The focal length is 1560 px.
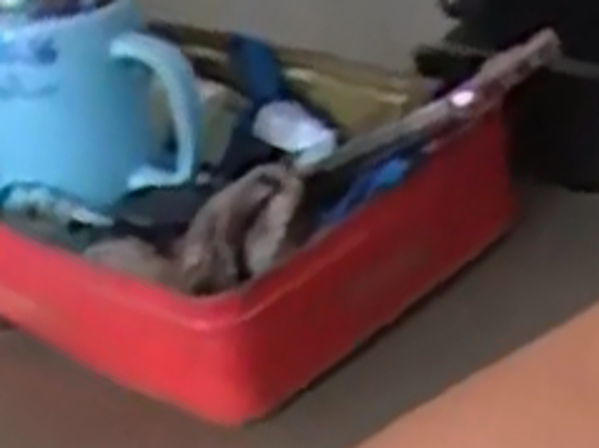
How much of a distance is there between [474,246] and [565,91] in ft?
0.268

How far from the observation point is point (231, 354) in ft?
1.911

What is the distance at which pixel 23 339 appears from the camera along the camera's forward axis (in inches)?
25.99

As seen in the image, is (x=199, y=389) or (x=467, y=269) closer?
(x=199, y=389)

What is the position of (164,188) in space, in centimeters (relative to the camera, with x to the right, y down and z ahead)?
(-6.0, -1.5, 68.8)

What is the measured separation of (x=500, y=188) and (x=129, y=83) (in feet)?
0.542

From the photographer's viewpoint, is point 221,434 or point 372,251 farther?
point 372,251

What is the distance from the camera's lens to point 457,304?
0.711m

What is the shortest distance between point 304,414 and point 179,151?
0.129 meters

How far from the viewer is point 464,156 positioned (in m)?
0.648

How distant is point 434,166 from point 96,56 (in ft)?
0.481

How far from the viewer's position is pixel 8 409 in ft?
1.975

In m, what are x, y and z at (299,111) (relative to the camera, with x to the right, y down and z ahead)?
(0.000, -0.053, 0.742)

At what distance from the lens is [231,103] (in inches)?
30.17

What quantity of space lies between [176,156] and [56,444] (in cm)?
15.3

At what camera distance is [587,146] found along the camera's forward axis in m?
0.692

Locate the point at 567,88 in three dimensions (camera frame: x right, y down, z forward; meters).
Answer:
(0.112, -0.057, 0.665)

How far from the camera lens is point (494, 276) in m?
0.713

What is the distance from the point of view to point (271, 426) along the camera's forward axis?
0.612 meters

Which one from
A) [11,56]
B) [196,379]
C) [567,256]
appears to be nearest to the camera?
[196,379]

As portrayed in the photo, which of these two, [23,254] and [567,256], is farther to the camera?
[567,256]

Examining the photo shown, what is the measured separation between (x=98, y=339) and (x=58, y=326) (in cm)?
2.7

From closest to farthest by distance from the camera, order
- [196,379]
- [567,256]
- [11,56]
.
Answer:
[196,379] < [11,56] < [567,256]
